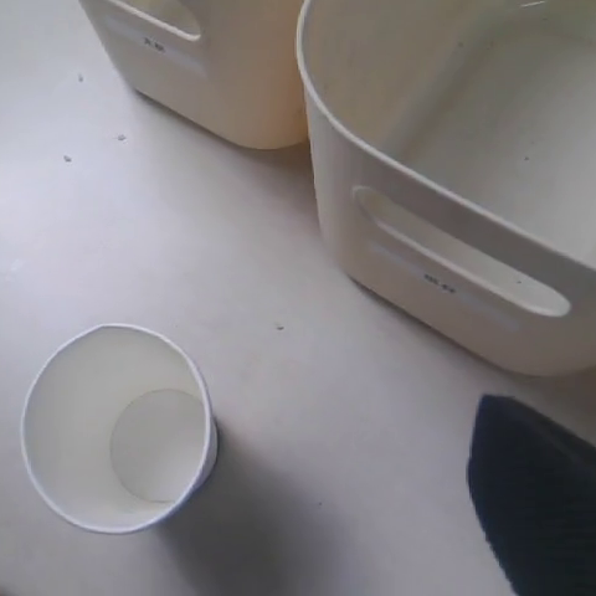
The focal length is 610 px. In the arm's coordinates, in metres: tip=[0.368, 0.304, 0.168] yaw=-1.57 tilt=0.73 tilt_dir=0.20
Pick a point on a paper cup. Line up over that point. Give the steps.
Paper cup: pixel (119, 440)
Going straight down, the gripper lands at: (293, 472)
Gap right in the image ≈ -0.086 m
Gap up in the image ≈ 0.015 m
Image right, in the arm's axes = (cos(yaw), sin(yaw)) = (cos(-1.57), sin(-1.57)) = (0.001, -1.000)
Image up, in the arm's axes = (-sin(yaw), cos(yaw)) = (1.000, 0.001)
Move = gap right · image right + gap up · image up = -0.086 · (0.001, -1.000) + 0.015 · (1.000, 0.001) = (0.015, 0.086) m
Target = tip + move = (0.368, 0.304) + (0.015, 0.086) = (0.383, 0.390) m
Distance to move = √(0.015² + 0.086²) = 0.087 m
Lined up already (within 0.02 m)? 0.087 ≥ 0.02, so no
